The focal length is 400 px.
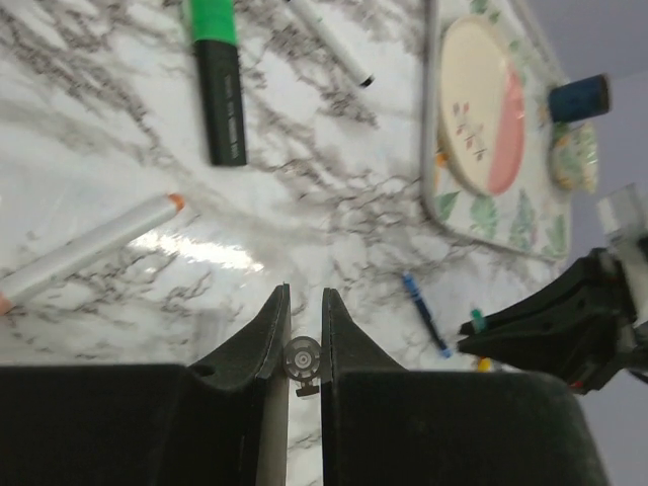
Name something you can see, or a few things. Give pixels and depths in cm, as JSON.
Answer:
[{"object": "white pen", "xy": [91, 248], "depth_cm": 19.4}, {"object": "small round greyish pen cap", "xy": [302, 358], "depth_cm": 10.7}, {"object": "uncapped blue pen", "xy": [424, 313], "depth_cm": 38.9}, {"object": "green cap", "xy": [214, 22], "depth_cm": 23.1}, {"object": "plate", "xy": [481, 111], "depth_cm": 47.0}]

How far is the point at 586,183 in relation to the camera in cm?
62.9

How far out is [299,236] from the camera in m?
0.291

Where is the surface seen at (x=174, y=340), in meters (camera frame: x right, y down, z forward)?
(-0.087, 0.053, 0.226)

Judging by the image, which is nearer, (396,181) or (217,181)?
(217,181)

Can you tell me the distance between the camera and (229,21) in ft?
0.780

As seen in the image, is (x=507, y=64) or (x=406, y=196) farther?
(x=507, y=64)

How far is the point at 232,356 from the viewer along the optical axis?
8.4 cm

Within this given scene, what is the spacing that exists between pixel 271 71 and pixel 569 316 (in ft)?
0.887

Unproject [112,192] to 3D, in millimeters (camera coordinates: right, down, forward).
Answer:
(-112, -29, 206)

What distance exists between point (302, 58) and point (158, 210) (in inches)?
6.49

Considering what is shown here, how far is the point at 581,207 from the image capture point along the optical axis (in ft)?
2.494

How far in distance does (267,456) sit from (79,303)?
158 millimetres

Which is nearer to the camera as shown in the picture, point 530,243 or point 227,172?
point 227,172

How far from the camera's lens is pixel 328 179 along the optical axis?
313 millimetres

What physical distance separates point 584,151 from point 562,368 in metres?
0.467

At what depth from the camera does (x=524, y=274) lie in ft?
1.931

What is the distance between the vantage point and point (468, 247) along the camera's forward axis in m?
0.469
